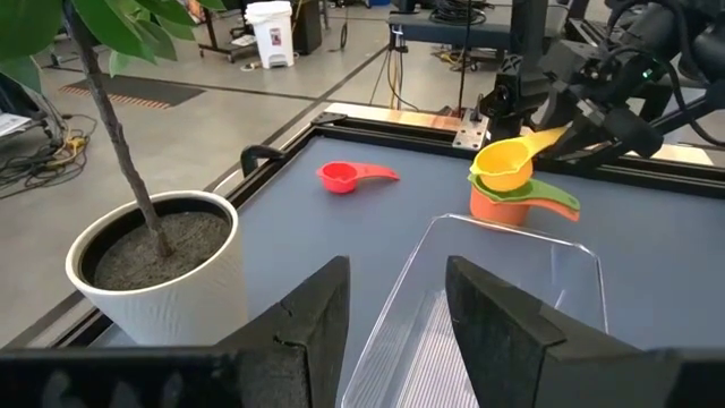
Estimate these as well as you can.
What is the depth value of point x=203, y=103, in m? 3.21
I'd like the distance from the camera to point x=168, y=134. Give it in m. 2.74
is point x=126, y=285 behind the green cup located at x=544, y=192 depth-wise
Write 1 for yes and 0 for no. 0
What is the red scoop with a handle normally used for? It is normally used for measuring out ingredients when cooking or baking.
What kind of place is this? It looks like a robotics lab or workshop with a grey-topped work table.
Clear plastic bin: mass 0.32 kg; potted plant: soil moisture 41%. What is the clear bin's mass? 0.32 kg
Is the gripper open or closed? The gripper is open, with a gap between its two black fingers.
